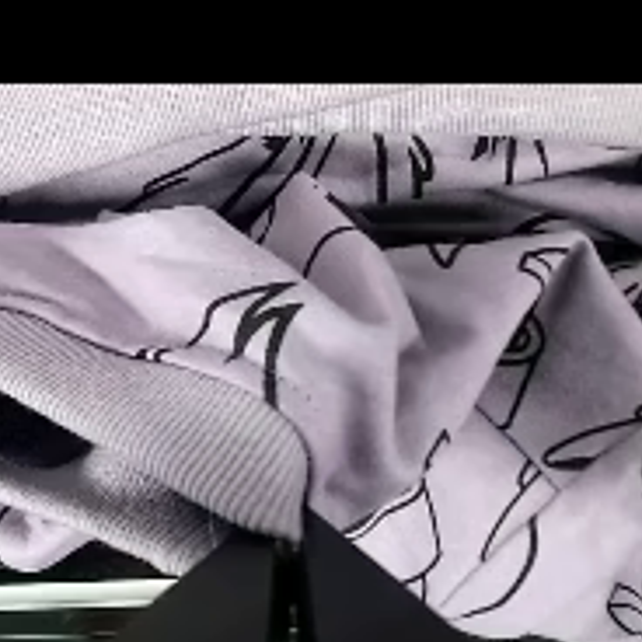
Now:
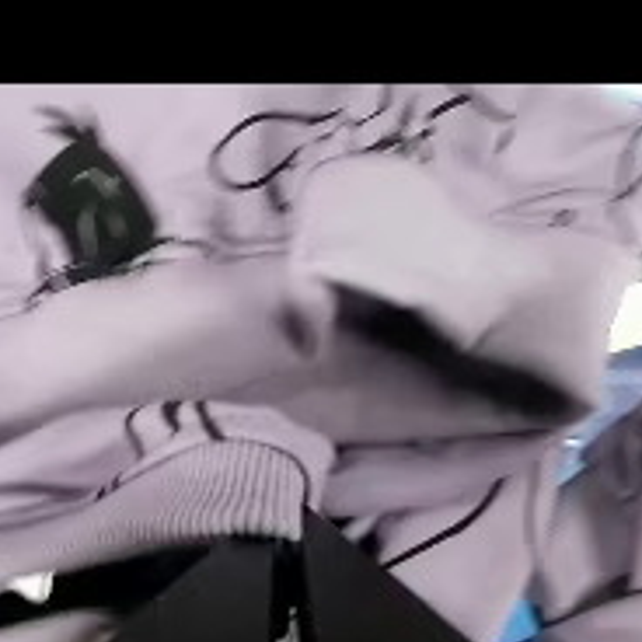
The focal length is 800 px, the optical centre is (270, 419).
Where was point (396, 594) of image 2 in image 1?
on the gripper
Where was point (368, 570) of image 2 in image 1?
on the gripper
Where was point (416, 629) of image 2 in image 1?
on the gripper
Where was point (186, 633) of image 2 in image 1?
on the gripper
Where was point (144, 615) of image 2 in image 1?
on the gripper
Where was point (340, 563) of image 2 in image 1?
on the gripper
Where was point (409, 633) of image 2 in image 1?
on the gripper
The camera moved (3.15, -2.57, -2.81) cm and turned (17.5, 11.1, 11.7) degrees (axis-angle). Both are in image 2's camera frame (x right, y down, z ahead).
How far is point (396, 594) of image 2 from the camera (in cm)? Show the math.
Match in image 1: it moves with the camera, so can't triangulate
Estimated depth: about 14.5 cm
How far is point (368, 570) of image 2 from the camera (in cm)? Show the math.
Match in image 1: it moves with the camera, so can't triangulate
Estimated depth: about 15.6 cm
